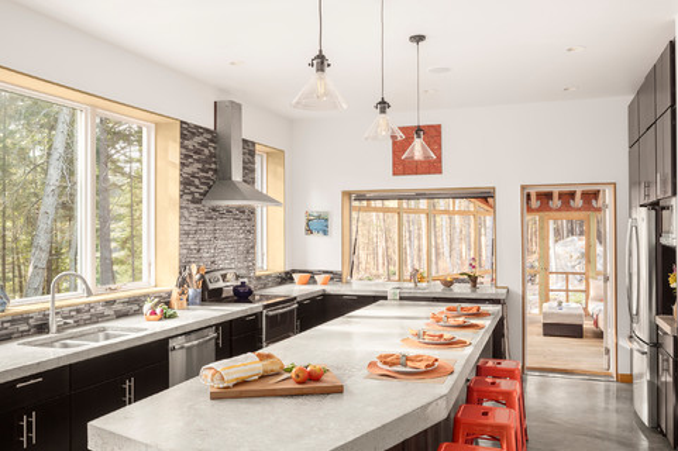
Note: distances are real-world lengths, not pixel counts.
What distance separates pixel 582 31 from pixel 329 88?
8.16 ft

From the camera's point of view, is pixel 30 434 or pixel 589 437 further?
pixel 589 437

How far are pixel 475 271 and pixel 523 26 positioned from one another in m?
3.20

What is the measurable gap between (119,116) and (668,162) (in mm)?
4209

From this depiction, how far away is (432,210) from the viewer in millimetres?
7172

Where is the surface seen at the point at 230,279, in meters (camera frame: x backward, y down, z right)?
(-5.49, 0.54, -1.07)

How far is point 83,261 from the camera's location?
4.19m

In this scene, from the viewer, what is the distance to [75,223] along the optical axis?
419 cm

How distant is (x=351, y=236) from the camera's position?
721cm

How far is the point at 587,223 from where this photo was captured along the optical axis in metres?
10.0

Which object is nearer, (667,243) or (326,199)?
(667,243)

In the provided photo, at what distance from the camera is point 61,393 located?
2926 mm

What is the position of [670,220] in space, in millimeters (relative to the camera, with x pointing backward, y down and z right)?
(-4265, -30, 2432)

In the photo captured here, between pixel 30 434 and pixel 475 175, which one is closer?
pixel 30 434

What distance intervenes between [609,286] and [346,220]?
310 centimetres

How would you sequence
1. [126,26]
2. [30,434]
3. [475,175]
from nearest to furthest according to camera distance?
[30,434], [126,26], [475,175]

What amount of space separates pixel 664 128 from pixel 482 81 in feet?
5.71

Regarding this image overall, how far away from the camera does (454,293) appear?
604 centimetres

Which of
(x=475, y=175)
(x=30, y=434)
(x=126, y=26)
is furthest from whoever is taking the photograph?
(x=475, y=175)

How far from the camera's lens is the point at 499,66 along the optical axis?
5061mm

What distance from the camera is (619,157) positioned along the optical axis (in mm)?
6140

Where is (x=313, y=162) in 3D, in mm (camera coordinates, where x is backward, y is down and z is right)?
(-7209, -790, -326)

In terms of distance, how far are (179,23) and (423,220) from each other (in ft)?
13.5
